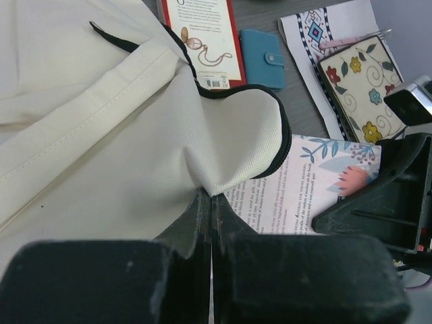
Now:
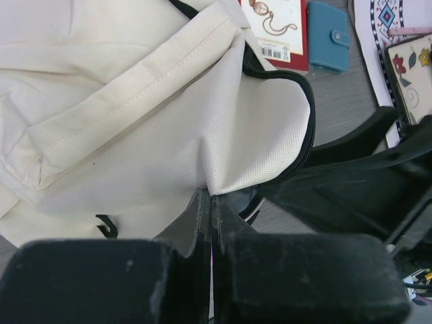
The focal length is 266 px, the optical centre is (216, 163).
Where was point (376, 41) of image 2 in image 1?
[309, 56]
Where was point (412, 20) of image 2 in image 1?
[339, 33]
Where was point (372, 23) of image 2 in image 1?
[303, 40]
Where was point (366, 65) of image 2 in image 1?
[303, 79]
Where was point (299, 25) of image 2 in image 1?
[233, 53]
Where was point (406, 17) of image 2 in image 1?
[333, 31]
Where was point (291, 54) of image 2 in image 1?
[230, 81]
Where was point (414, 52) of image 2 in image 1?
[344, 62]
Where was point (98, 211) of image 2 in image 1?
hidden
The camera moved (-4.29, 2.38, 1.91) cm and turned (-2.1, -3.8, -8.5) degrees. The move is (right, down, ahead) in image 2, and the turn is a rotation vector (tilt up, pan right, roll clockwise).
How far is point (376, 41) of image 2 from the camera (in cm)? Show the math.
Match in image 1: (309, 56)
Lens distortion: small
With the camera's turn undone = (309, 56) rotated by (2.1, 3.8, 8.5) degrees = (347, 58)
Disparity in x = 347 - 376 = -29 px
Pixels from centre = 347 - 216 = 131 px
Depth = (focal length × move right - pixels from centre × move ahead) / disparity = (266 × (-4.29) - 131 × 1.91) / (-29) = (-1141.14 - 250.21) / (-29) = -1391.35 / (-29) = 48.0 cm
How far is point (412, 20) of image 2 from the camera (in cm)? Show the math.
Match in image 1: (339, 33)
Lens distortion: small
With the camera's turn undone = (339, 33) rotated by (2.1, 3.8, 8.5) degrees = (383, 38)
Disparity in x = 383 - 412 = -29 px
Pixels from centre = 383 - 216 = 167 px
Depth = (focal length × move right - pixels from centre × move ahead) / disparity = (266 × (-4.29) - 167 × 1.91) / (-29) = (-1141.14 - 318.97) / (-29) = -1460.11 / (-29) = 50.3 cm
